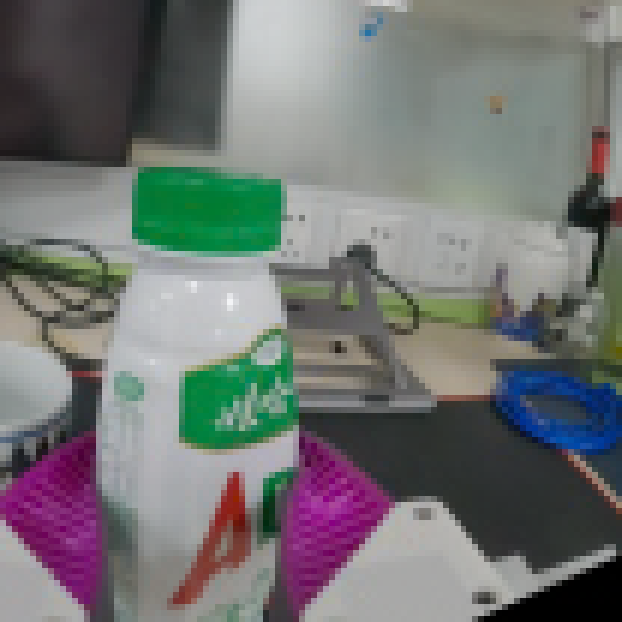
nearer of point (218, 403) and point (68, 319): point (218, 403)
point (284, 110) depth value: 0.614 metres
depth of point (188, 577): 0.110 metres
point (469, 230) camera distance: 0.689 metres
